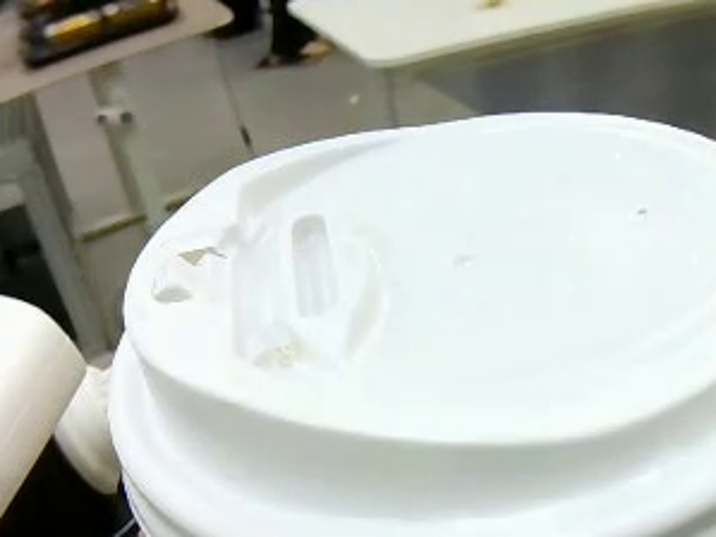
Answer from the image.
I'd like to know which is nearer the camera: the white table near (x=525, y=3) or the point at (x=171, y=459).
The point at (x=171, y=459) is closer to the camera.
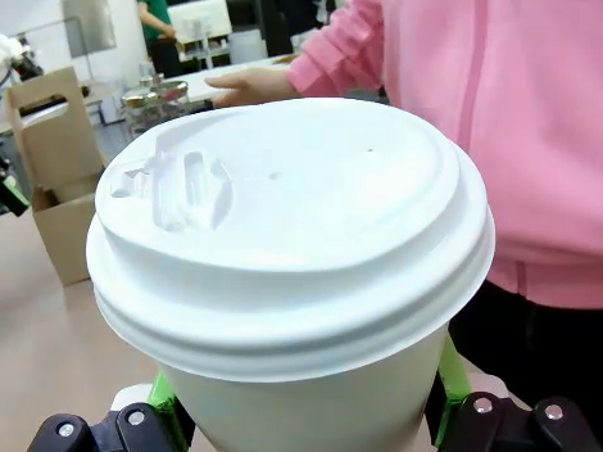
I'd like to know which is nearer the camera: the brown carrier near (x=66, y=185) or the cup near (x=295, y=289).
The cup is closer to the camera.
